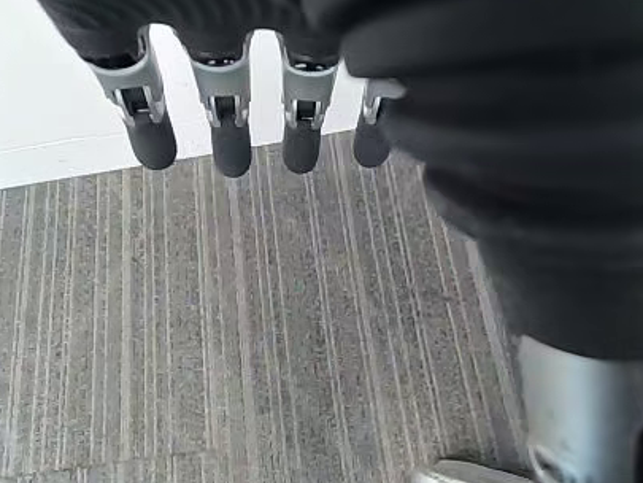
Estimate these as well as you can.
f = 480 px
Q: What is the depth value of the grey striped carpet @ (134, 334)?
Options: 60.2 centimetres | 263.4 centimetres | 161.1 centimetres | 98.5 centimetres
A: 60.2 centimetres
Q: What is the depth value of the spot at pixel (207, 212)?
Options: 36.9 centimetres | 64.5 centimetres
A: 64.5 centimetres
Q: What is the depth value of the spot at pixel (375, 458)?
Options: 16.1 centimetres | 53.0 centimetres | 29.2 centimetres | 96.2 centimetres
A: 53.0 centimetres
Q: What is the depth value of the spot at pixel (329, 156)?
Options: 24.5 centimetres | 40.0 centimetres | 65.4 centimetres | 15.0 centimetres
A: 65.4 centimetres
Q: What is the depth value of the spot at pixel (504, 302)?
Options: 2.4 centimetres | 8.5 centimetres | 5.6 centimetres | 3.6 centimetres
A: 8.5 centimetres
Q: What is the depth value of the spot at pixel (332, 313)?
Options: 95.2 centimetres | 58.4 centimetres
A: 58.4 centimetres
